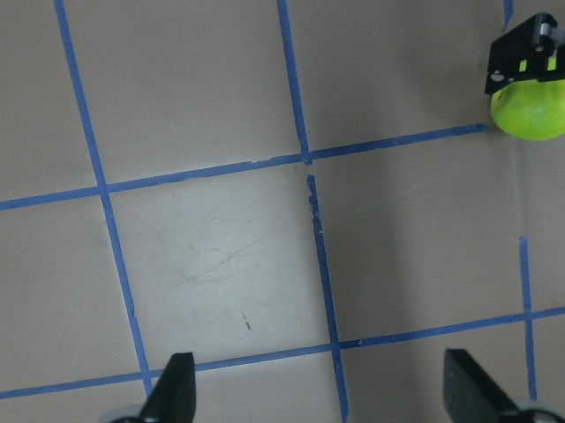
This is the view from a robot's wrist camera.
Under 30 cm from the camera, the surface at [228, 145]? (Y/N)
N

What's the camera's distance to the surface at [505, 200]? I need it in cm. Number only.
47.9

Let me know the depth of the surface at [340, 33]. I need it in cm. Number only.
44.8

